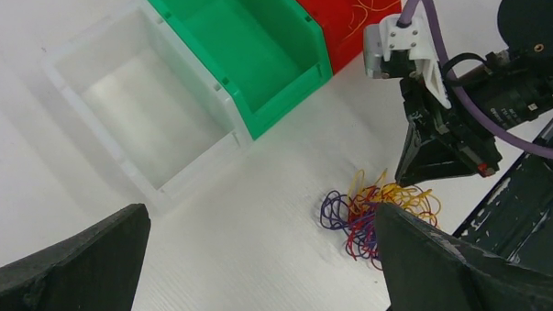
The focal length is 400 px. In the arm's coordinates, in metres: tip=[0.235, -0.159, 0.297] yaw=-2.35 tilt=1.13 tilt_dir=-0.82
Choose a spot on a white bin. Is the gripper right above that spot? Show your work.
White bin: at (147, 97)
Going straight down, the gripper lands at: (236, 239)
Error right in the picture: about -0.103 m
Error up in the picture: about 0.155 m
Picture right, in the arm's axes = (cos(yaw), sin(yaw)) = (cos(-2.35), sin(-2.35)) = (-0.703, -0.711)
Picture up, in the arm's axes = (-sin(yaw), cos(yaw)) = (0.711, -0.703)
Move = error right * picture right + error up * picture up = -0.103 * (-0.703, -0.711) + 0.155 * (0.711, -0.703) = (0.183, -0.036) m
Target = tip + move = (0.235, -0.159) + (0.183, -0.036) = (0.418, -0.195) m
Length of the move = sqrt(0.183^2 + (-0.036)^2) = 0.187 m
Lined up (within 0.02 m)? 0.187 >= 0.02, so no
